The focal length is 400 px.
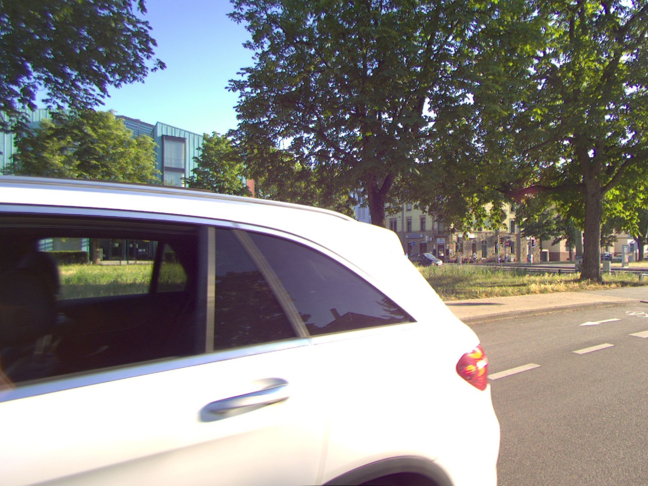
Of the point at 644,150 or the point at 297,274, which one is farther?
the point at 644,150

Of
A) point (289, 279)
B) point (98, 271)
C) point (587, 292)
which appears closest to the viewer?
point (98, 271)

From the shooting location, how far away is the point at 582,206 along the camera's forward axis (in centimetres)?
1480

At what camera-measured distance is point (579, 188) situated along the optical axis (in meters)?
14.9

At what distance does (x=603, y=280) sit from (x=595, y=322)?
8.90 metres

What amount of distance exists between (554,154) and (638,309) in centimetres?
994

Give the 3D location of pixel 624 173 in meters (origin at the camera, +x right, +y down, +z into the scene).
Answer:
(11.05, -2.45, 14.02)

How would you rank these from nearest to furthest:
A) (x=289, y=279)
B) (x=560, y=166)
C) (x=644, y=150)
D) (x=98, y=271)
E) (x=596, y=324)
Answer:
(x=98, y=271) → (x=289, y=279) → (x=596, y=324) → (x=644, y=150) → (x=560, y=166)

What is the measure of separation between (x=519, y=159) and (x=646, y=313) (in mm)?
10653

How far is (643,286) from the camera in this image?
12.8 m

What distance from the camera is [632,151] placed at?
544 inches

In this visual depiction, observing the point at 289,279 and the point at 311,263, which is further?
the point at 289,279

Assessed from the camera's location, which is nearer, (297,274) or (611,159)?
(297,274)

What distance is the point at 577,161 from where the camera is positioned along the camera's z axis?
48.7ft

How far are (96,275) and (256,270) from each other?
0.89m

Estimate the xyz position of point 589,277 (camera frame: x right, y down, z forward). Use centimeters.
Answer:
(987, 124, 1422)

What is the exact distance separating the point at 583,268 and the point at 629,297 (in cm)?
479

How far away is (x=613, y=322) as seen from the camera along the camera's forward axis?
7.14 meters

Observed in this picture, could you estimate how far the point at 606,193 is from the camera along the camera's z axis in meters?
15.0

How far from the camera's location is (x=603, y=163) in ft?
52.8

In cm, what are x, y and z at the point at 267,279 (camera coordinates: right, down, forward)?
(-38, 23, 269)

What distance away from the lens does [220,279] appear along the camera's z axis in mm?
2581

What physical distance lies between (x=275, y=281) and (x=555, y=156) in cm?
1775
